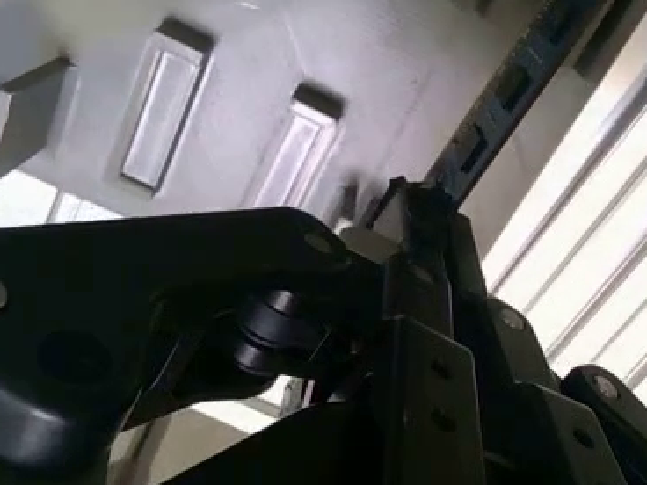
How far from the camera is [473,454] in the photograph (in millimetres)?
78

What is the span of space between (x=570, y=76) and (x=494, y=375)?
0.488ft

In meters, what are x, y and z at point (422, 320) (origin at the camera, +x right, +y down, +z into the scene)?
(0.016, 0.012, 0.110)

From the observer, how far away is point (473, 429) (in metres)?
0.08

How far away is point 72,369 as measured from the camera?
0.07m

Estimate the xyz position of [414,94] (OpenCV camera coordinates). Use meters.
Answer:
(0.031, -0.050, 0.233)

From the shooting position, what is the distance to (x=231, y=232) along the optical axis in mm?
104

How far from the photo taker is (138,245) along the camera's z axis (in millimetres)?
93

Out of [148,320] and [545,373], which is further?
[545,373]

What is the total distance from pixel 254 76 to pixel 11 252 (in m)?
0.16

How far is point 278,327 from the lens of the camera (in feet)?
0.35

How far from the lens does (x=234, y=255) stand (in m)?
0.10

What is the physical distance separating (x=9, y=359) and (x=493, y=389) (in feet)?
0.22

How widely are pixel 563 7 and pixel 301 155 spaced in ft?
0.39

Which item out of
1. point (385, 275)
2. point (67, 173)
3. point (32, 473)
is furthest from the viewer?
point (67, 173)

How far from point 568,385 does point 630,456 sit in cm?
1.5

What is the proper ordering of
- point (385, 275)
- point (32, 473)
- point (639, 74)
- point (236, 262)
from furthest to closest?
point (639, 74), point (385, 275), point (236, 262), point (32, 473)

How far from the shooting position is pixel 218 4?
0.745 ft

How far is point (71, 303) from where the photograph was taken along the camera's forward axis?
0.261 feet

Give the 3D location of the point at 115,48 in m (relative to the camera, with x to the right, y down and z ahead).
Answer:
(-0.067, -0.063, 0.237)

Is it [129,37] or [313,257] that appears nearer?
[313,257]

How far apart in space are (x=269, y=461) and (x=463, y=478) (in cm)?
2.1

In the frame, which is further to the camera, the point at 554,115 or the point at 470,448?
the point at 554,115
